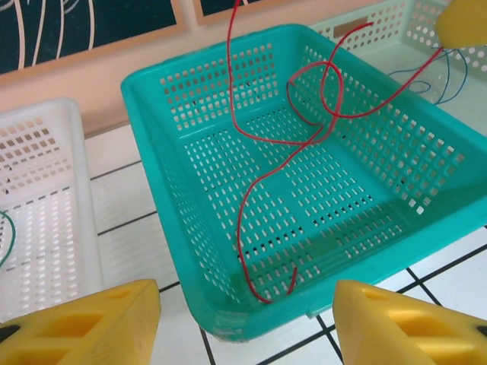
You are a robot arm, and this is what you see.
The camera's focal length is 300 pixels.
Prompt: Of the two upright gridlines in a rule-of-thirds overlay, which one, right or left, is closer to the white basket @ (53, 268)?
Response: left

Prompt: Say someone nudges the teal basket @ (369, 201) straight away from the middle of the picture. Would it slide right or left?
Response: right

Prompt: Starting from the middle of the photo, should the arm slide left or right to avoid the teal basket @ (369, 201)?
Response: left

